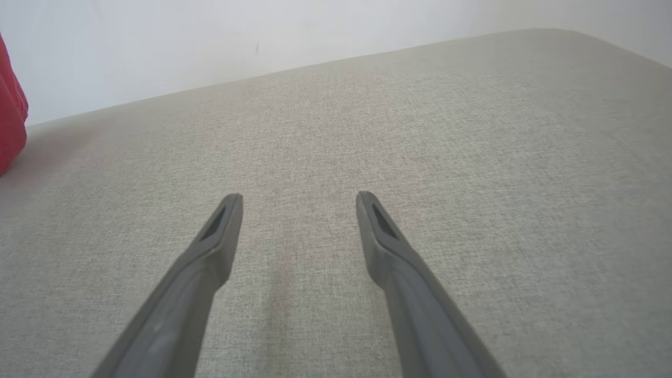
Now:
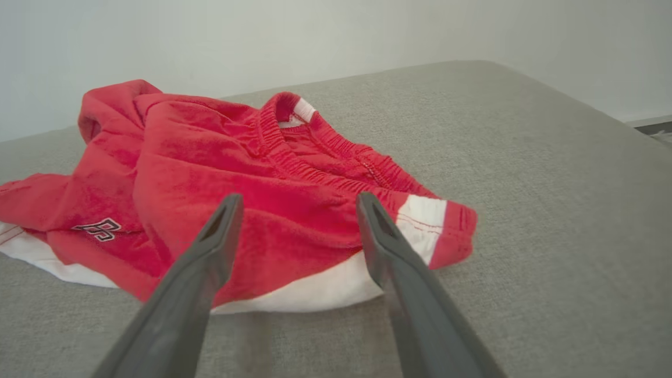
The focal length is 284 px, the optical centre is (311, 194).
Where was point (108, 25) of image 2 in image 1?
[183, 4]
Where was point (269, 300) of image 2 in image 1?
hidden
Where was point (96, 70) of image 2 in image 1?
[171, 48]
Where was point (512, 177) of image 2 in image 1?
[605, 135]
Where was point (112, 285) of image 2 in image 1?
hidden
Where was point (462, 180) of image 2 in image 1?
[552, 136]
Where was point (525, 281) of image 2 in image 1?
[622, 226]
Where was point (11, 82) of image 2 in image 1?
[97, 60]
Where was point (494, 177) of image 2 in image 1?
[586, 134]
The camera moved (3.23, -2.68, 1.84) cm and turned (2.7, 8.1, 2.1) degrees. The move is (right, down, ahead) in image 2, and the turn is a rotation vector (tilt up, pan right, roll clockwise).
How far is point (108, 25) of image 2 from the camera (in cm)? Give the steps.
In image 1: (183, 4)
Lens distortion: too large to triangulate
Estimated depth: about 48.9 cm
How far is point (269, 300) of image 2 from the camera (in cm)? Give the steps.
In image 1: hidden, so can't triangulate
Estimated depth: about 13.1 cm
